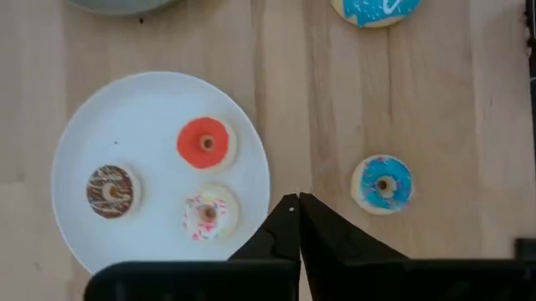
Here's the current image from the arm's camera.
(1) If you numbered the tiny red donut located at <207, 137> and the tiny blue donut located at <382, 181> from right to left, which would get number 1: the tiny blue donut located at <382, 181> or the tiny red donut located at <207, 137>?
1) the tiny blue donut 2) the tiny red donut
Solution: 1
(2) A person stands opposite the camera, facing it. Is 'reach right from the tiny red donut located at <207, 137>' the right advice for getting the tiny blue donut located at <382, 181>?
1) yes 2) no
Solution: 2
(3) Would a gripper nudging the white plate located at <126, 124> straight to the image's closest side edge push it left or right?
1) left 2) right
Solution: 1
